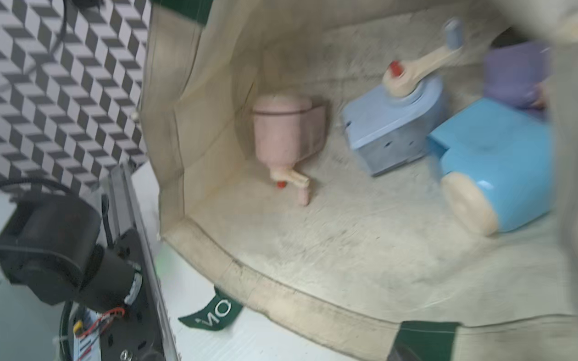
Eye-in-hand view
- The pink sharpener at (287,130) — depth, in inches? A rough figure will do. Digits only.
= 13
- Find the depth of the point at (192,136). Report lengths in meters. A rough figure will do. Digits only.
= 0.31
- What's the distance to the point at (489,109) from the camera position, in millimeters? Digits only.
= 251
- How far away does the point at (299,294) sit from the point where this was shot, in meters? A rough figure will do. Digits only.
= 0.28
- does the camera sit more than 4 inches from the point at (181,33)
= Yes
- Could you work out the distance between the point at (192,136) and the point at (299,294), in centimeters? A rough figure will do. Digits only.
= 18
